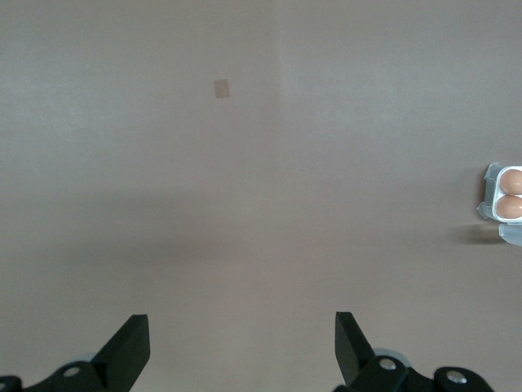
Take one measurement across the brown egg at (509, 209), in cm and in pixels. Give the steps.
Real size ≈ 4.0 cm
Edges: (509, 195), (509, 218)
Apparent size = 218 - 195 = 23 px
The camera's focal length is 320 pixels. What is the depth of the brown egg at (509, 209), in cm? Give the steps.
Distance from the camera = focal length · real size / apparent size = 320 · 4.0 / 23 = 55.7 cm
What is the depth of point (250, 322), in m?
0.62
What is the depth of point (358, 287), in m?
0.61
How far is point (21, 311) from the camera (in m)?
0.60
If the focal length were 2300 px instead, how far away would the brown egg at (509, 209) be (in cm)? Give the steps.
Distance from the camera = focal length · real size / apparent size = 2300 · 4.0 / 23 = 400.0 cm
